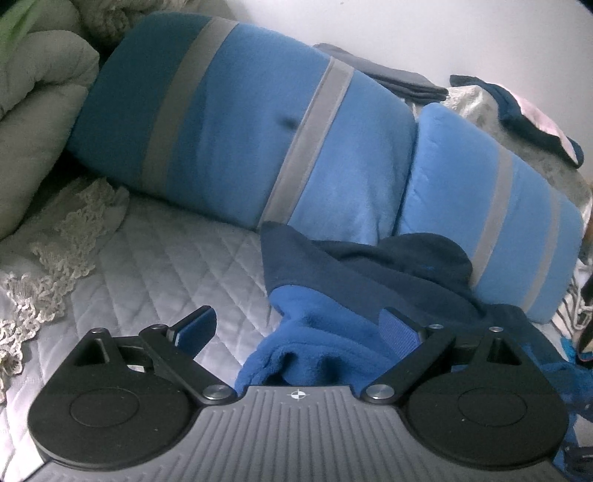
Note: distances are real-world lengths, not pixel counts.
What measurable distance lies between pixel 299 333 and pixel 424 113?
0.451 m

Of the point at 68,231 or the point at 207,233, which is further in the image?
the point at 207,233

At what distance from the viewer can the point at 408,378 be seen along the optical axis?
6.4cm

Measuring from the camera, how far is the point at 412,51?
1.817 ft

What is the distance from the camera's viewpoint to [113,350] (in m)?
0.072

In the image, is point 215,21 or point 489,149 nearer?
point 215,21

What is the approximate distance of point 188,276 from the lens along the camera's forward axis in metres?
0.297

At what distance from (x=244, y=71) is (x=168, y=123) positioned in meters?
0.128

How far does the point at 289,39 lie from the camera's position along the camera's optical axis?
33.7cm

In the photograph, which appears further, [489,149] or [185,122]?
[489,149]

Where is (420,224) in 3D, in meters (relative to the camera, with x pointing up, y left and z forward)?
(0.040, -0.205, 0.428)

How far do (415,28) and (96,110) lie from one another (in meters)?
0.766

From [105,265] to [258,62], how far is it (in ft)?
1.094

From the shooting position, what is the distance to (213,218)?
0.405m

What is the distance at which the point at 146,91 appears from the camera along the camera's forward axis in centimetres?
29.8

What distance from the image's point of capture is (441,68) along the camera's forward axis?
56.1 cm

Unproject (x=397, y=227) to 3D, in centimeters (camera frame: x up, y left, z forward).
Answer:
(3.4, -16.6, 43.7)

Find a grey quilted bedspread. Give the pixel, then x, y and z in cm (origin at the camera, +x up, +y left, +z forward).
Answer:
(156,274), at (-2.9, 15.7, 27.5)
